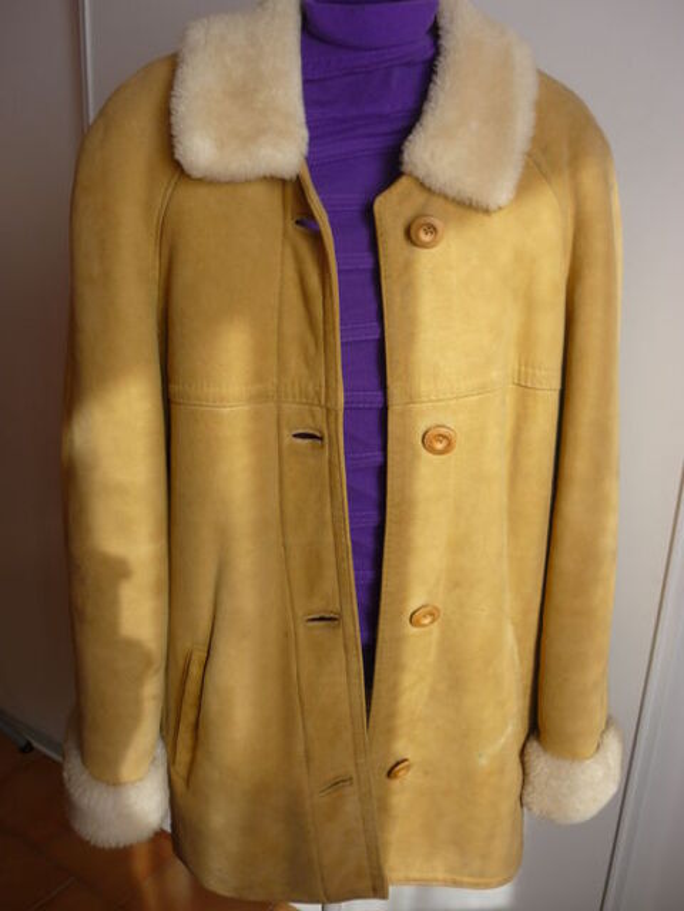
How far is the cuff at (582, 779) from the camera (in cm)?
103.8
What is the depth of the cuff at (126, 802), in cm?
100.9
